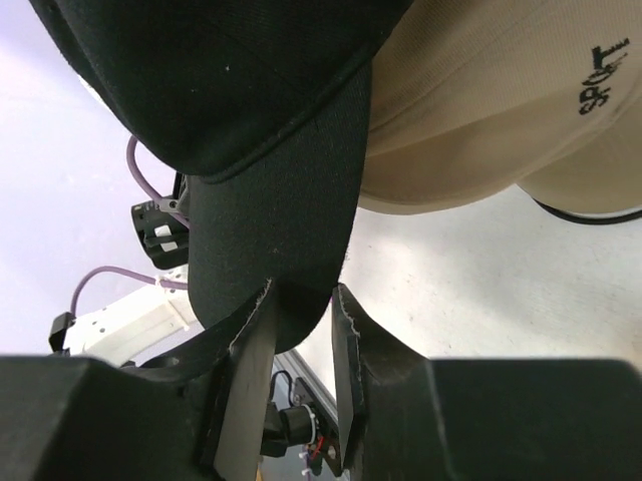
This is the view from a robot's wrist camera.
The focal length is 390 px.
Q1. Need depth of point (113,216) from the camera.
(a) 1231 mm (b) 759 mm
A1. (b) 759 mm

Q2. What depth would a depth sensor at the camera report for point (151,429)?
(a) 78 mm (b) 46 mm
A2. (b) 46 mm

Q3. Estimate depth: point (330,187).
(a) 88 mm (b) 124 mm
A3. (b) 124 mm

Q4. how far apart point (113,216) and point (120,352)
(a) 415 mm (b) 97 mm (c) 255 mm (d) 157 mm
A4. (a) 415 mm

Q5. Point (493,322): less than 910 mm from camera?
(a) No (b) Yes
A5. (b) Yes

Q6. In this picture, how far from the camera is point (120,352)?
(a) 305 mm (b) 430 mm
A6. (b) 430 mm

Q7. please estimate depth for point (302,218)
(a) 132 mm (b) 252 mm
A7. (a) 132 mm

